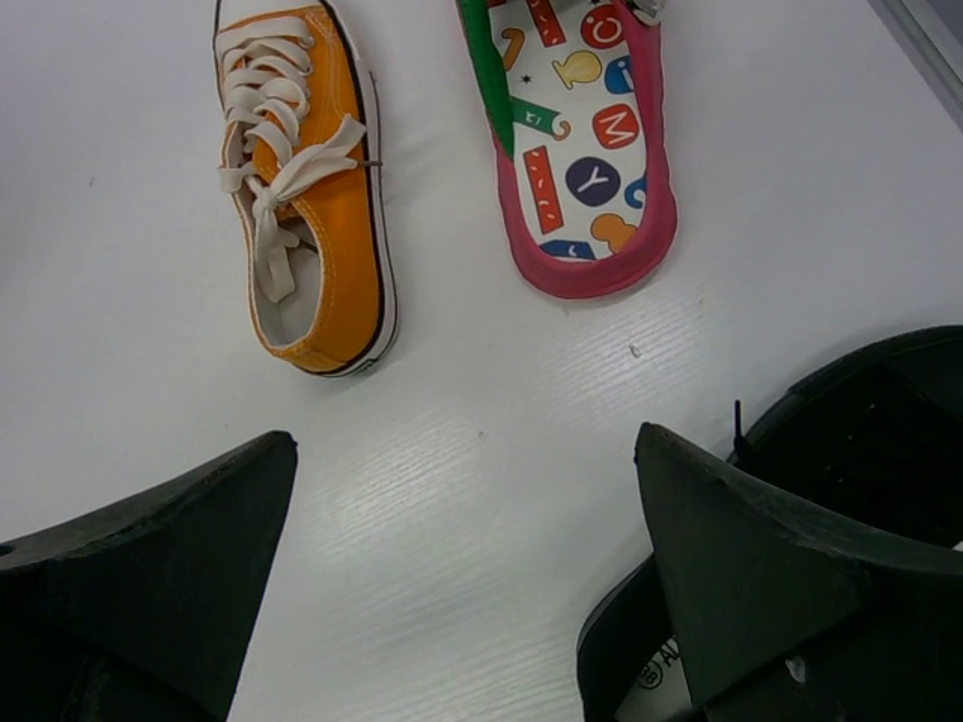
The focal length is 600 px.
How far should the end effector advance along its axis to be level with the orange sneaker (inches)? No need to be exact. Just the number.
7

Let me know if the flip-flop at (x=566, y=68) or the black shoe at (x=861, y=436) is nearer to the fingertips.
black shoe

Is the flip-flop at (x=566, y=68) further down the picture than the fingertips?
no

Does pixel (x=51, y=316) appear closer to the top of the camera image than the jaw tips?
yes

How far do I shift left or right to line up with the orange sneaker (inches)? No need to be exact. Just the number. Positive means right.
-3

